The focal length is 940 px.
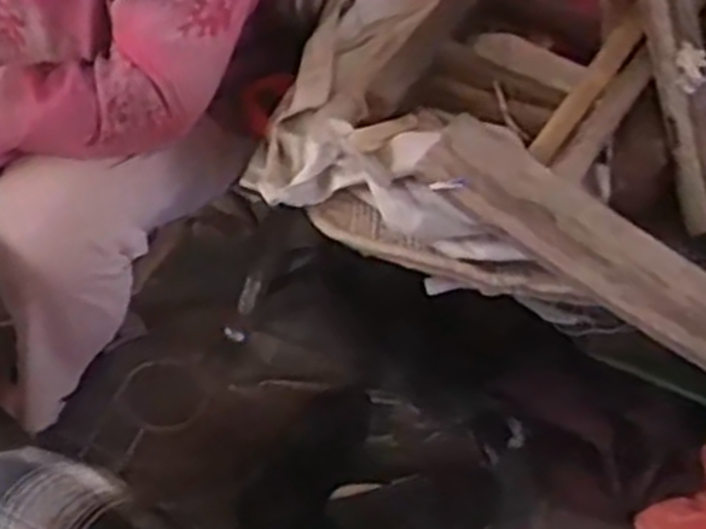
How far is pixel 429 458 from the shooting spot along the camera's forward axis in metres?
1.168

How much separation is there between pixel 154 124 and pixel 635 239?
1.241 ft

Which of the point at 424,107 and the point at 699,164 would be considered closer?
the point at 699,164

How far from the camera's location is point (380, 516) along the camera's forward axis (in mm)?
1091

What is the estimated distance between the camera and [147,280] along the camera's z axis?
4.172 feet

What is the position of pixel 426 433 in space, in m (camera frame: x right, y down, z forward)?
(0.085, 0.208, 1.188)

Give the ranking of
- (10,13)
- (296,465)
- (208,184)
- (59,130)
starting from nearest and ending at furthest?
1. (59,130)
2. (10,13)
3. (208,184)
4. (296,465)

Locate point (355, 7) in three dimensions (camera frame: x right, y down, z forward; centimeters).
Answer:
(-0.2, -24.4, 92.4)

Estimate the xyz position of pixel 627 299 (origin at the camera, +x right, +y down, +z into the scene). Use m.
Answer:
(0.185, 0.025, 0.703)

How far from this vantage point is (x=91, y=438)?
117.3 centimetres

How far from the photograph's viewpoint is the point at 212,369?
122.9cm

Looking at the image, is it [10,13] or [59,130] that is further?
[10,13]

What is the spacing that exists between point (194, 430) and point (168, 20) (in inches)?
21.41

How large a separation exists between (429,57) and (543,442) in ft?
1.771

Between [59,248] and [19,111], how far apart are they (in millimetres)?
116

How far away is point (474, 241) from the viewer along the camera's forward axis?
0.782 meters

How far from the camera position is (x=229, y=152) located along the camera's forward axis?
0.950 m

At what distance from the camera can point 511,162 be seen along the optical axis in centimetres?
69.2

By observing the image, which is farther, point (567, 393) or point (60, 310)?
point (567, 393)

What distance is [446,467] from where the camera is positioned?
1.167 metres

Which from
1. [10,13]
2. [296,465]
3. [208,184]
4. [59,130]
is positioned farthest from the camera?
[296,465]

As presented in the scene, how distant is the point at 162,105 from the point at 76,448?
57.4 cm

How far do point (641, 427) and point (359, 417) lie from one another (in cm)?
31.2
